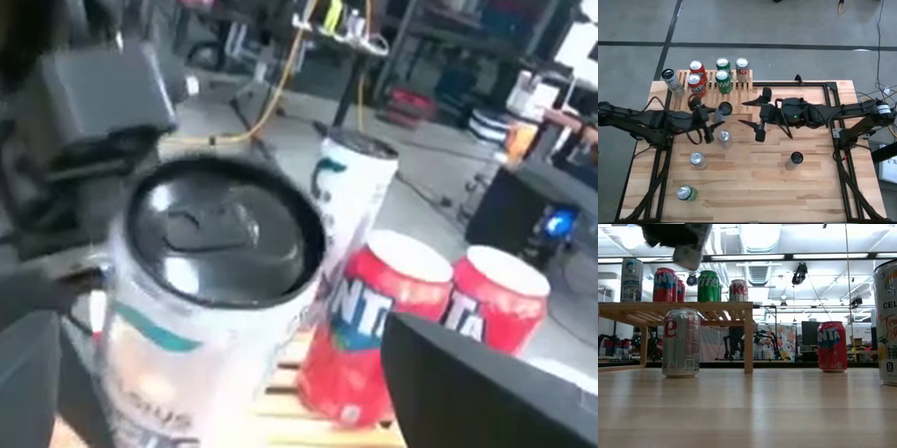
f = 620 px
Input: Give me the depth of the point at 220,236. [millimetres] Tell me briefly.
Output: Approximately 160mm.
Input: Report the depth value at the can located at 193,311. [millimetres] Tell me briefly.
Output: Approximately 148mm.
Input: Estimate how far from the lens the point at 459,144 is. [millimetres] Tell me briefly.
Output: Roughly 5598mm from the viewpoint.
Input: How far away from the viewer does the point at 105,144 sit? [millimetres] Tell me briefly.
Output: Close to 210mm.
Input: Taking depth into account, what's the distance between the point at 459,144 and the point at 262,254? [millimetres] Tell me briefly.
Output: About 5638mm.
